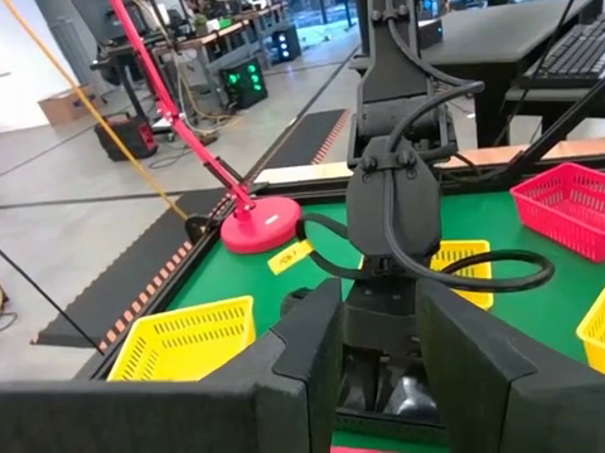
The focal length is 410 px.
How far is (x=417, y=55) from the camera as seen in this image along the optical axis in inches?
13.01

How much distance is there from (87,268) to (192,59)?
3.188 metres

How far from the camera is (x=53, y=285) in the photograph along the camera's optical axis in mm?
2565

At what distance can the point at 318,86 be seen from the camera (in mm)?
5003

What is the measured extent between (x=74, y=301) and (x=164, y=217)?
0.837m

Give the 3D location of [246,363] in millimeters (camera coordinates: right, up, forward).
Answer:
(-8, -21, 64)

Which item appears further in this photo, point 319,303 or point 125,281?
point 125,281

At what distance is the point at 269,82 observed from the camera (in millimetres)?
5723

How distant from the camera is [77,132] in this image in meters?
5.641

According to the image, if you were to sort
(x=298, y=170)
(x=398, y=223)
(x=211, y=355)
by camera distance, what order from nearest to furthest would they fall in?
(x=398, y=223) → (x=211, y=355) → (x=298, y=170)

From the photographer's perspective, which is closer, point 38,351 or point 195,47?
point 38,351

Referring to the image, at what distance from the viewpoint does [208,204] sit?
2.985 meters

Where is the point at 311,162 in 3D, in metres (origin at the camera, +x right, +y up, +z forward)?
(0.081, 0.481, 3.113)

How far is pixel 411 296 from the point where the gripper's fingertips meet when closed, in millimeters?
193

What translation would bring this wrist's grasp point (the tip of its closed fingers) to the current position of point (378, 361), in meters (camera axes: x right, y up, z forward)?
(0.045, -0.096, 0.237)

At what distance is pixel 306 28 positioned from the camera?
602.9cm

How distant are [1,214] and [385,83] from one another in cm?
448.3

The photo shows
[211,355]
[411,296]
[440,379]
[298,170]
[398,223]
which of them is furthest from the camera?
[298,170]

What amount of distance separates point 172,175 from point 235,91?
178.4 cm

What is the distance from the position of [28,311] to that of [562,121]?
2.765m

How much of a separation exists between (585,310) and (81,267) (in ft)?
9.210

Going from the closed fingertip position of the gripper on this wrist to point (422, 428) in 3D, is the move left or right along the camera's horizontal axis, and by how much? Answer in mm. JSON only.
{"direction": "right", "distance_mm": 75}

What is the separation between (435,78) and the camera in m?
0.320

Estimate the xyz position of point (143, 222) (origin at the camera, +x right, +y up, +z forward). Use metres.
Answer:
(-1.118, 0.030, 3.008)

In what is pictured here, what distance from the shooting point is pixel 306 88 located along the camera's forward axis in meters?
5.093

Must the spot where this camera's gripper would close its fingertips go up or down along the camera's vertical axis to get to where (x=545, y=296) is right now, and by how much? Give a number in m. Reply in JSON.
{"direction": "down", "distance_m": 0.061}

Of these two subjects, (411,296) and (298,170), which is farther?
(298,170)
